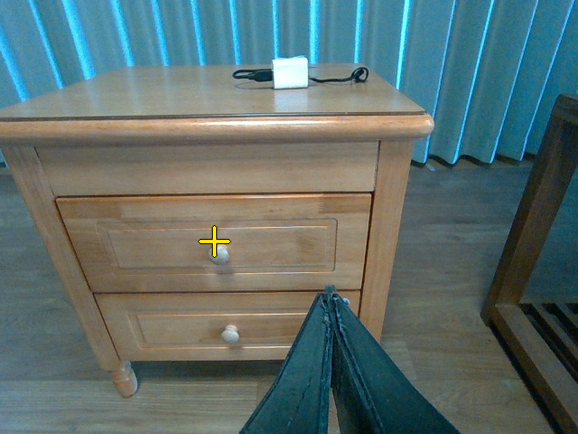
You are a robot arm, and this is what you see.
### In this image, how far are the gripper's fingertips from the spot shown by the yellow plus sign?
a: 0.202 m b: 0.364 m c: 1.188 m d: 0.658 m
b

